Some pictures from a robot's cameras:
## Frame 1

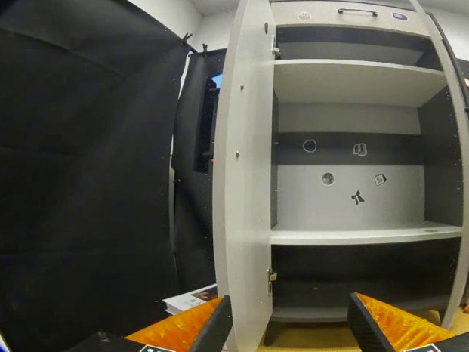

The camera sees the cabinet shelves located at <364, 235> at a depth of 16.4 inches.
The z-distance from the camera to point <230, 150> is 9.7 inches.
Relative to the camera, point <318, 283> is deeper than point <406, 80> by 4.7 inches.
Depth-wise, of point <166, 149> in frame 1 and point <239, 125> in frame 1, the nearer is point <239, 125> in frame 1.
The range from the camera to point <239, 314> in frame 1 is 9.4 inches.
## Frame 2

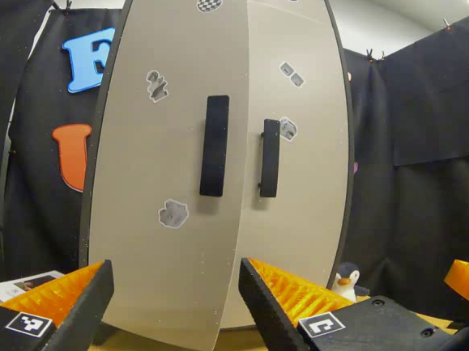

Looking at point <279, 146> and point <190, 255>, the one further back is point <279, 146>.
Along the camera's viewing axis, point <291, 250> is 18.0 inches out.
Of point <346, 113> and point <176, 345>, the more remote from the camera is point <346, 113>.
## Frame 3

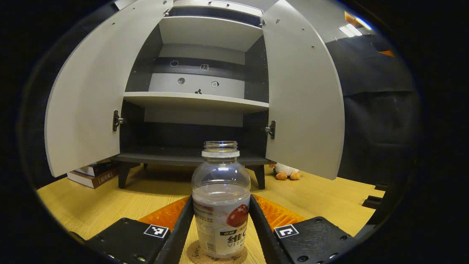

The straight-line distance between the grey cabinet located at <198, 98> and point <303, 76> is 10.9 inches.
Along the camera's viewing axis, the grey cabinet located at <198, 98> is 12.9 inches out.
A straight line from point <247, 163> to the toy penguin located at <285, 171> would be 10.2 inches long.
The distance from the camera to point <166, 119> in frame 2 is 14.1 inches.
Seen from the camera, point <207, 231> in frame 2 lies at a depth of 13.3 inches.
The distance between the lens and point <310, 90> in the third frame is 10.2 inches.
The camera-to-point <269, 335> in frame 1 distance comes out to 17.4 inches.
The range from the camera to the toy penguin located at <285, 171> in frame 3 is 20.6 inches.
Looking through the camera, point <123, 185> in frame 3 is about 10.4 inches away.
